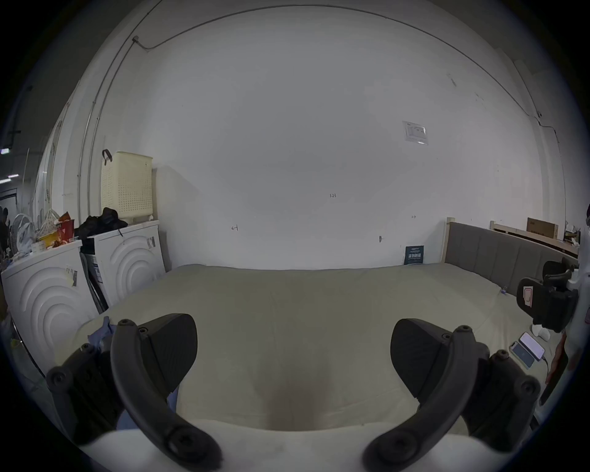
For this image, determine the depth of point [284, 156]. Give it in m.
1.025 metres
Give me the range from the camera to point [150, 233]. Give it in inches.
36.7 inches
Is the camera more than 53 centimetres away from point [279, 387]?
No
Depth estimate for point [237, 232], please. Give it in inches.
44.3 inches
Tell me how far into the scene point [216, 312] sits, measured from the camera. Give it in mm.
606 millimetres
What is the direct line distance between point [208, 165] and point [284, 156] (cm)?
53.5 centimetres
